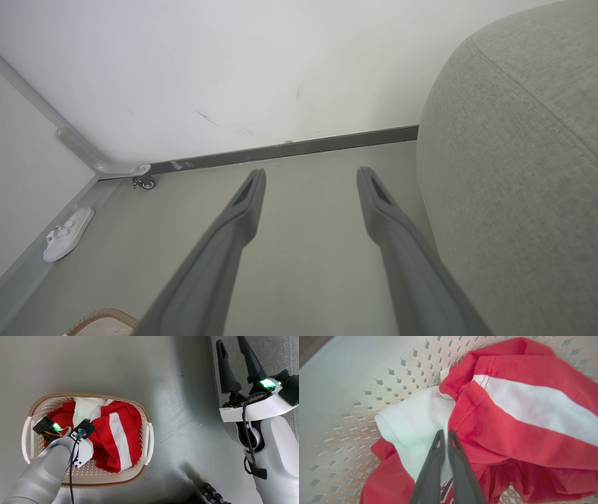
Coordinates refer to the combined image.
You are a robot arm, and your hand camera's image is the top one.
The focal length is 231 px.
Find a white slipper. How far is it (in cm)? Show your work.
Position in the image: (67, 233)
Opposite edges: (61, 225), (77, 243)
Apparent span = sqrt((77 - 61)^2 + (243 - 225)^2) = 24 px
Real span: about 6.9 cm
Distance = focal length * real span / apparent span = 231 * 6.9 / 24 = 66.4 cm
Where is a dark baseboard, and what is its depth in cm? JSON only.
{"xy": [327, 142], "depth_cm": 63.6}
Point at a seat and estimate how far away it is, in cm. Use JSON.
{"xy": [514, 163], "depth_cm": 15.1}
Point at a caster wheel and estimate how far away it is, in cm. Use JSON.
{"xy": [148, 185], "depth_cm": 74.3}
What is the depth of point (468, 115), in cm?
20.5
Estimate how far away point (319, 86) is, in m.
0.522
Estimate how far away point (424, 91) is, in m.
0.508
